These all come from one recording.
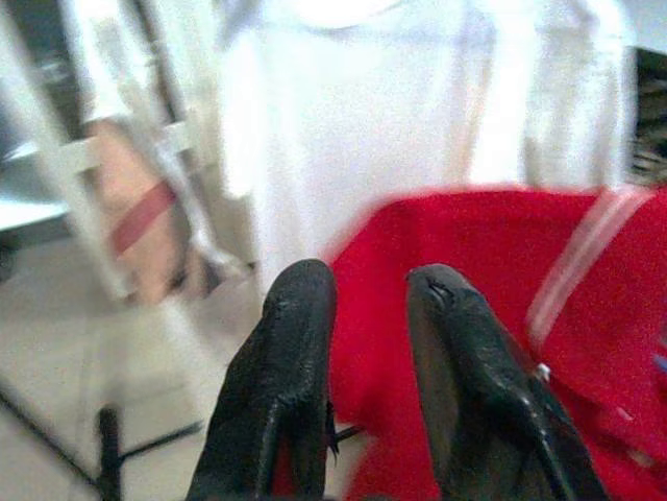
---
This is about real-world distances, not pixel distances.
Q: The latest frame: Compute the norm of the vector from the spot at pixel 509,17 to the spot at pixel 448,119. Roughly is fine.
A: The 3D distance between the spot at pixel 509,17 and the spot at pixel 448,119 comes to 110 millimetres.
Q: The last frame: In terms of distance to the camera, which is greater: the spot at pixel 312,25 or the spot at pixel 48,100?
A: Of the two, the spot at pixel 312,25 and the spot at pixel 48,100, the farther is the spot at pixel 48,100.
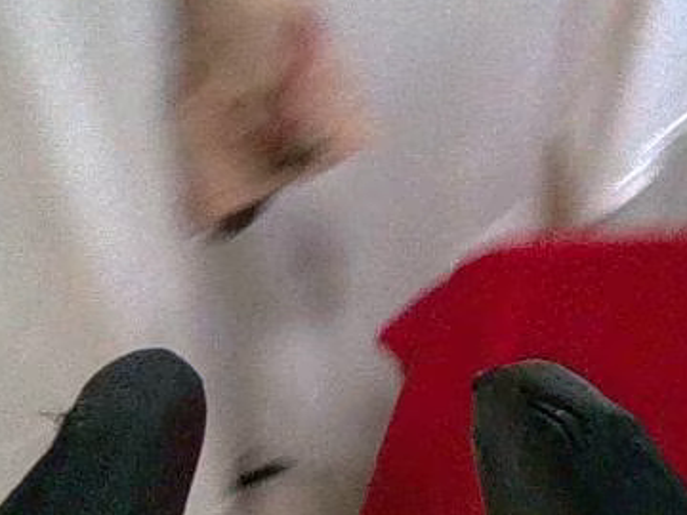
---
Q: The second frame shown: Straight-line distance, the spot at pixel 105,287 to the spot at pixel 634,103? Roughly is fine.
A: As the crow flies, the spot at pixel 105,287 to the spot at pixel 634,103 is 281 millimetres.
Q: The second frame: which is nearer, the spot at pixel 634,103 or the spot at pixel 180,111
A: Checking the spot at pixel 634,103 against the spot at pixel 180,111, the one with less depth is the spot at pixel 180,111.
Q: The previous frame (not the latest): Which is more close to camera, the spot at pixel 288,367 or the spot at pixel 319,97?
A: Between the spot at pixel 288,367 and the spot at pixel 319,97, the one more in the foreground is the spot at pixel 288,367.
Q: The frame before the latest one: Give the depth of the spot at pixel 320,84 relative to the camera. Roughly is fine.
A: Seen from the camera, the spot at pixel 320,84 lies at a depth of 477 millimetres.
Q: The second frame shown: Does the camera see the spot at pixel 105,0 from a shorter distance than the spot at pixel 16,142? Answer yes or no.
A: yes
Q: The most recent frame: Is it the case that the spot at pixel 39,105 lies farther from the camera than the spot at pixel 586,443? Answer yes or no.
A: yes
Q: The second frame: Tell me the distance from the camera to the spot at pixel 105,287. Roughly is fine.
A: The camera depth at the spot at pixel 105,287 is 392 millimetres.
